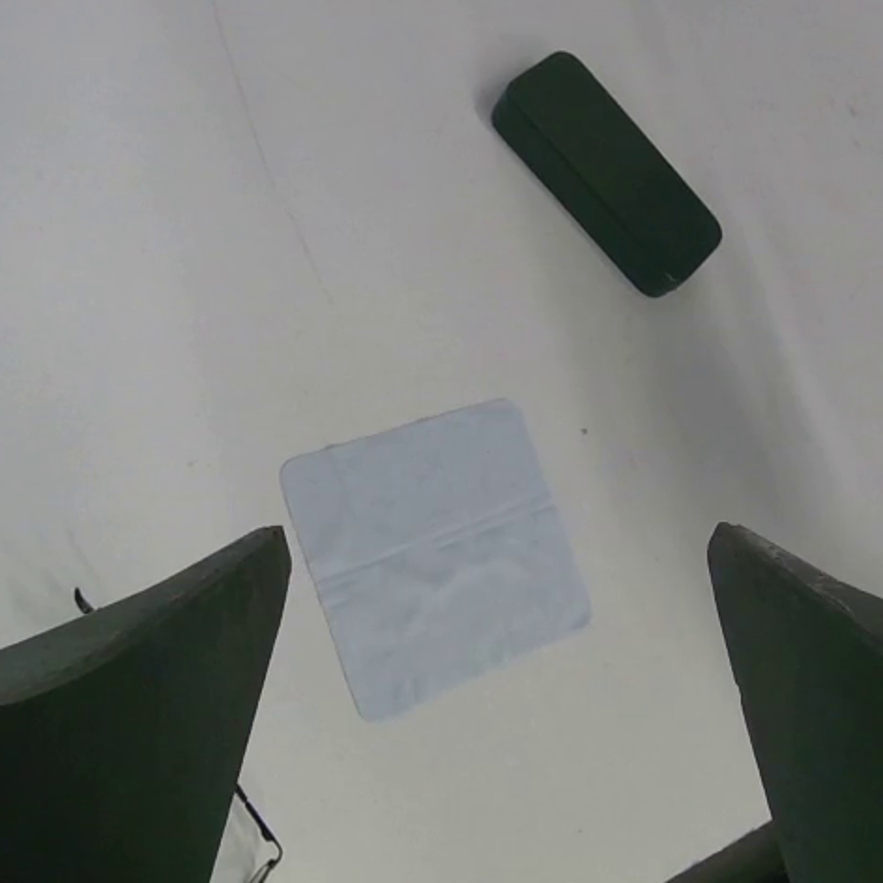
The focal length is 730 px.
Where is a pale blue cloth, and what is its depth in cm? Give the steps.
Pixel: (429, 526)
Edge pixels: (395, 431), (480, 675)
Size in the image = √((480 − 395)² + (675 − 431)²) = 258 px
Physical size ≈ 13.4 cm
Depth = focal length × physical size / size in the image = 730 × 13.4 / 258 = 37.9 cm
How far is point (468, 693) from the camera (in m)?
0.369
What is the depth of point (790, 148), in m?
0.570
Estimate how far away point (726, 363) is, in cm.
48.9
